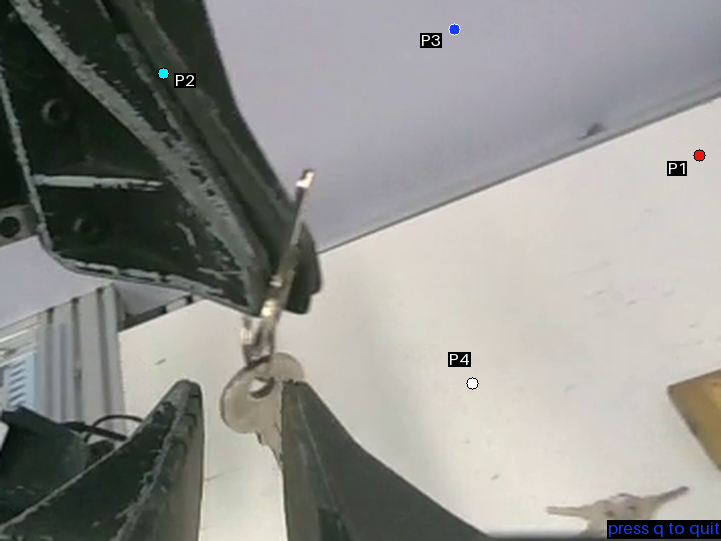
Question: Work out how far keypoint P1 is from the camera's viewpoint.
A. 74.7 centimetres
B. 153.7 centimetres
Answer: A.

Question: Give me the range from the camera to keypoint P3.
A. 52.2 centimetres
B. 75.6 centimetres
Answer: B.

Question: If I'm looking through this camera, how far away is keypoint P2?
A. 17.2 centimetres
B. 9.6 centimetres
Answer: A.

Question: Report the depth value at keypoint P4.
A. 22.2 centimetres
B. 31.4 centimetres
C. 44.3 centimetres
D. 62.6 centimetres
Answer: D.

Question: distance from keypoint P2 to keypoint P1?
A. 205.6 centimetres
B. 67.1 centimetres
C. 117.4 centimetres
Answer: B.

